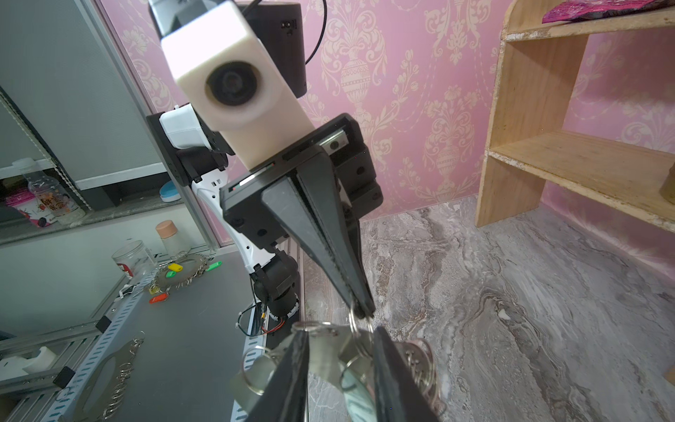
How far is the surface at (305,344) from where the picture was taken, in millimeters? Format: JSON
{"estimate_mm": 88}

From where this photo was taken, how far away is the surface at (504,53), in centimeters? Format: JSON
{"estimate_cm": 46.2}

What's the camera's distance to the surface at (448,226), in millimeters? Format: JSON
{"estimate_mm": 689}

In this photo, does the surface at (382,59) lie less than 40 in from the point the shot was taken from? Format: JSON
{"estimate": true}

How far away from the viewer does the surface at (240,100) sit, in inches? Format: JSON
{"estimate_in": 3.8}

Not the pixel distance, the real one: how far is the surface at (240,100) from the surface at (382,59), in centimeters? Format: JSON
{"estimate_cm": 64.5}

